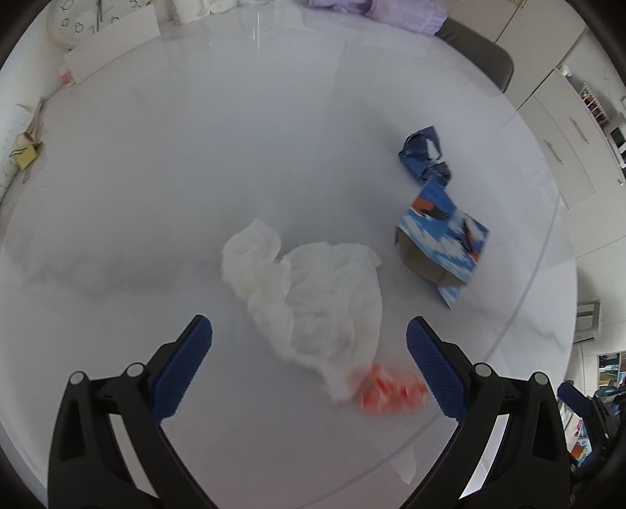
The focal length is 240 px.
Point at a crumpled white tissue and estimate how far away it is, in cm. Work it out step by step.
Position in the image: (313, 289)
Opposite edges: (238, 298), (380, 330)
Size in the image = √((380 − 238)² + (330 − 298)²) = 146 px
Real size ≈ 9.6 cm
Distance = focal length × real size ÷ size in the image = 240 × 9.6 ÷ 146 = 15.8 cm
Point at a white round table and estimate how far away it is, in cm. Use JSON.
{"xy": [156, 195], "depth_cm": 15.9}
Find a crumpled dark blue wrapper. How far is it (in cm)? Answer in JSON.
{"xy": [424, 155], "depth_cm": 17.1}
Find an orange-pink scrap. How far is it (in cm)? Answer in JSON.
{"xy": [385, 391], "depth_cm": 11.8}
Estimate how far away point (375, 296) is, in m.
0.159
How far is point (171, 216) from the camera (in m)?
0.157
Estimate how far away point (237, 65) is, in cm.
21.1
